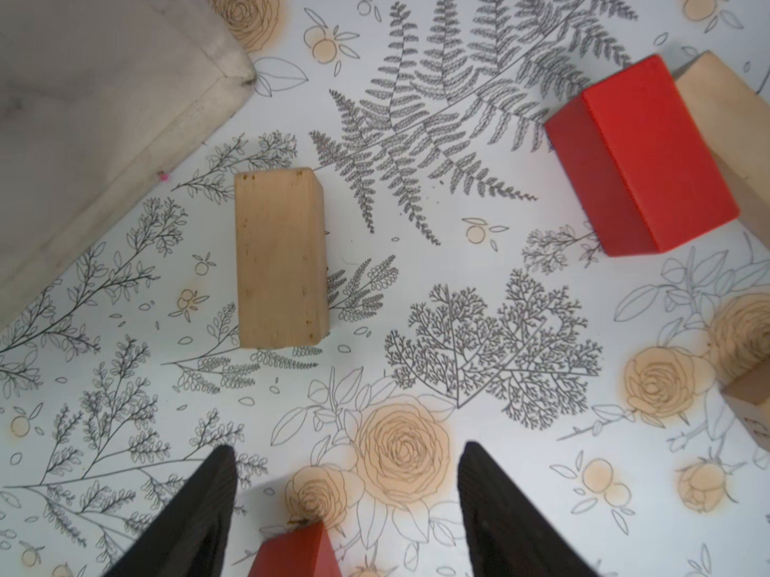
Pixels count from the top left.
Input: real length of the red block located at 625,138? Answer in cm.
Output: 5.8 cm
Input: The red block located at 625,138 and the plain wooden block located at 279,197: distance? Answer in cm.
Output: 12.0 cm
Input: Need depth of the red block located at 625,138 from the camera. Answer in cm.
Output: 12.0 cm
